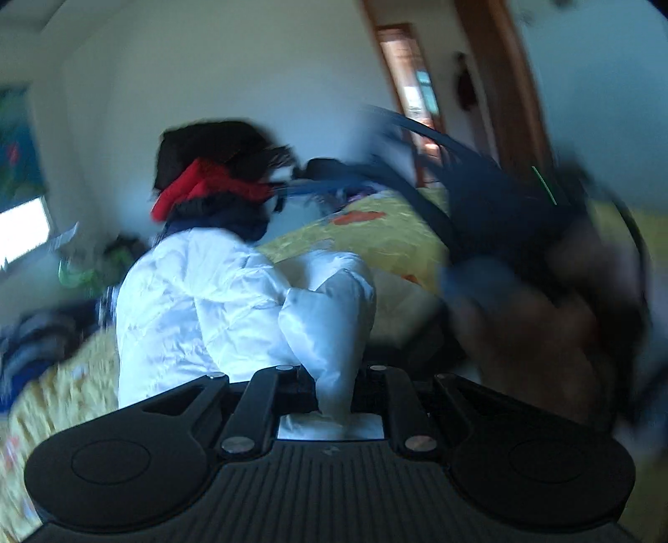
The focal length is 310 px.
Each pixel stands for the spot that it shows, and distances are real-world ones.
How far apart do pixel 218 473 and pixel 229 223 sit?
1.53 metres

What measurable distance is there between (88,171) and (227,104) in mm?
1481

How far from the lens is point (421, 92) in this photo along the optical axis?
297.0 cm

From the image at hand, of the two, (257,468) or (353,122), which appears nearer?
(257,468)

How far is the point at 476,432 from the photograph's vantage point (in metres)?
0.06

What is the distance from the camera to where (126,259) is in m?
2.00

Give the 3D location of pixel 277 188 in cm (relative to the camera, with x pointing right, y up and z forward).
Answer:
(-31.1, 51.5, 173.9)

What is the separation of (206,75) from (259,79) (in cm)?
40.5

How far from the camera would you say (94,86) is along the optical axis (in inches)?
66.70

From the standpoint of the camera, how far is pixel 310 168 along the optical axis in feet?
6.31

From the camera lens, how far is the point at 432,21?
2.53 metres

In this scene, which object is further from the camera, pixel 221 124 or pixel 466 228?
pixel 221 124

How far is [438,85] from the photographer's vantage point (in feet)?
9.54

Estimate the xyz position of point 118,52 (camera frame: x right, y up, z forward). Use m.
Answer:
(-1.724, 1.828, 1.578)

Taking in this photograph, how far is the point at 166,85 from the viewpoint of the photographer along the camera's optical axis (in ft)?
5.75

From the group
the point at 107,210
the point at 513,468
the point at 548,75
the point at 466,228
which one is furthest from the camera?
the point at 107,210

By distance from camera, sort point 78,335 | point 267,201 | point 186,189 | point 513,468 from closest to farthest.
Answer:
point 513,468 < point 78,335 < point 186,189 < point 267,201

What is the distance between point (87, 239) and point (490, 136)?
3.32m

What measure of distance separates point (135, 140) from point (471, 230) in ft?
8.66

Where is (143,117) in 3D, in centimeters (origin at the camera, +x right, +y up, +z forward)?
(-143.9, 123.3, 185.5)

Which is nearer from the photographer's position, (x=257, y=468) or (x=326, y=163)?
(x=257, y=468)

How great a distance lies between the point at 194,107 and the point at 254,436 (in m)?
2.37

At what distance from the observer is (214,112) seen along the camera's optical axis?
185.9 cm
